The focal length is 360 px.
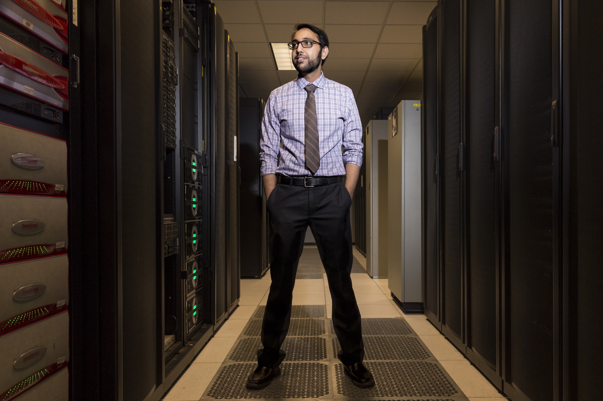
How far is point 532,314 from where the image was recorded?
1355 millimetres

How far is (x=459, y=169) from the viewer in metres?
2.07

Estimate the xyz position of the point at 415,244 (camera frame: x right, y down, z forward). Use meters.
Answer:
(0.93, 0.36, 2.92)

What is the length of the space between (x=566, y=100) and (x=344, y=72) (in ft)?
15.9

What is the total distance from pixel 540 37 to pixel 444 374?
1.49 meters

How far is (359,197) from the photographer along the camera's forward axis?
6895mm

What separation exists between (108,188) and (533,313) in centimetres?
156

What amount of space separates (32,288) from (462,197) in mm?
1963

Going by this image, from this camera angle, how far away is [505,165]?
1.55 m

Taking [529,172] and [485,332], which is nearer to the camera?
[529,172]

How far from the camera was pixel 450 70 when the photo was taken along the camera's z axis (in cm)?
225

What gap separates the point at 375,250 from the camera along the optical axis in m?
4.26

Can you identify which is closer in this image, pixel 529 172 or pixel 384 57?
pixel 529 172

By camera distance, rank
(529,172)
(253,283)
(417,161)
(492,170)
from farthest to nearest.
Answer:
(253,283)
(417,161)
(492,170)
(529,172)

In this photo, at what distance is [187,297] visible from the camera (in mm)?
1962

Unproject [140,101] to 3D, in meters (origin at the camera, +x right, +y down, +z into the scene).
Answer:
(-0.60, -0.37, 1.35)

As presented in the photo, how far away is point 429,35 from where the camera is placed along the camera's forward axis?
2693 millimetres

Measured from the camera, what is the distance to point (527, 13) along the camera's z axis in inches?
53.9

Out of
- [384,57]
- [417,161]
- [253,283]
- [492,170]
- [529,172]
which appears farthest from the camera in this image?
[384,57]

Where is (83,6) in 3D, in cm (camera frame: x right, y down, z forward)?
(-67, -60, 110)

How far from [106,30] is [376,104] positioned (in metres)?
6.86

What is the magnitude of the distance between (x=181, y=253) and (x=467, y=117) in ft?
5.62

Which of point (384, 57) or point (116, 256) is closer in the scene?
point (116, 256)
